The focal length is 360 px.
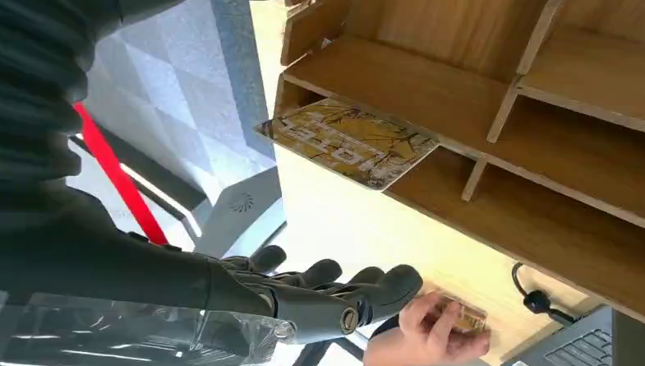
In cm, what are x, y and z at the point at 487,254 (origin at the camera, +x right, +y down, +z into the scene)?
(16.4, 7.1, 35.2)

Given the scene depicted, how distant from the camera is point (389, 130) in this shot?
0.14 metres

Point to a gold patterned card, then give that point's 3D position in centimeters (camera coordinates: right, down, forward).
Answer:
(346, 141), at (0.9, -1.5, 12.9)

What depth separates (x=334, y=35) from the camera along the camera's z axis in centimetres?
19.4

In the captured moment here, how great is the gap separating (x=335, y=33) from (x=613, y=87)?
0.419ft

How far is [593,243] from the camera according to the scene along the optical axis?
13.7 centimetres

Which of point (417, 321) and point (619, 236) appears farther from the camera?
point (417, 321)

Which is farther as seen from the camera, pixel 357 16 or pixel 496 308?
pixel 496 308

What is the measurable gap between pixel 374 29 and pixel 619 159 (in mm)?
125

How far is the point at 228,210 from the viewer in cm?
132.8

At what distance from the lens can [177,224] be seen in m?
3.35

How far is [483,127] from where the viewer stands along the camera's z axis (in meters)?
0.14

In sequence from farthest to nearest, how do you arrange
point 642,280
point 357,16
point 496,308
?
point 496,308
point 357,16
point 642,280

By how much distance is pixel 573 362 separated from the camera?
367 mm

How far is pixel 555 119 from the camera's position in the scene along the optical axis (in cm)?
14.5

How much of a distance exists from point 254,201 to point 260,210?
0.05 m

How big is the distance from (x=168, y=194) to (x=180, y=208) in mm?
218

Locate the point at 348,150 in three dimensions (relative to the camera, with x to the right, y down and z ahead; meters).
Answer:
(0.009, -0.011, 0.124)
